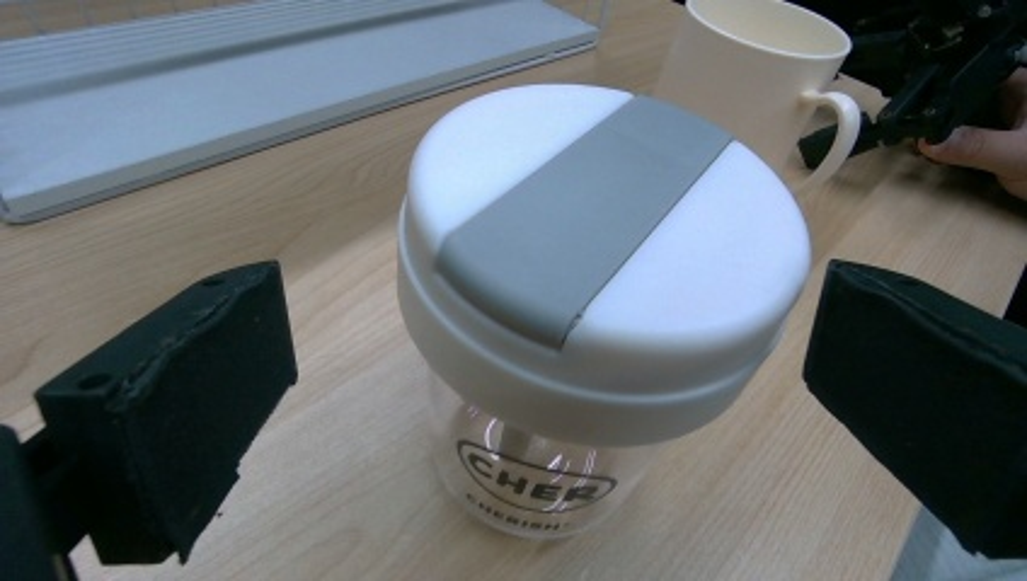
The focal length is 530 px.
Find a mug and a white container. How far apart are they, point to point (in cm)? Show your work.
Mug: pixel (756, 54), depth ~ 23.7 cm
White container: pixel (604, 240), depth ~ 9.5 cm
Gap in the image plane ~ 13.6 cm
Depth gap = 23.7 - 9.5 = 14.2 cm
Straight-line distance = sqrt(gap in the image plane**2 + depth gap**2) = sqrt(13.6**2 + 14.2**2) = 19.7 cm
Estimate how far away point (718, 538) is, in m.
0.177
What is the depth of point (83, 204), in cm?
23.6
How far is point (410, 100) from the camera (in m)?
0.332
